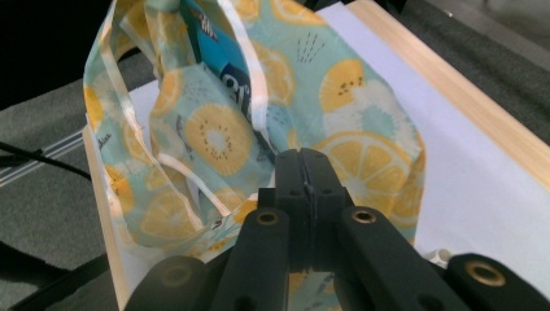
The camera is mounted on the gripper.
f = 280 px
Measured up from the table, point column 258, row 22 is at 24.8 cm.
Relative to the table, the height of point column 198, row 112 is 21.2 cm.
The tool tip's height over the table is 25.4 cm.
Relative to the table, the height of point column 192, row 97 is 21.6 cm.
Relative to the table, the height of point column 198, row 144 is 20.1 cm.
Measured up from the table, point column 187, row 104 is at 21.4 cm.
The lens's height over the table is 35.7 cm.
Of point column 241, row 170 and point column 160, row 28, point column 160, row 28 is higher.
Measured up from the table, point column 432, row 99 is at 0.0 cm.
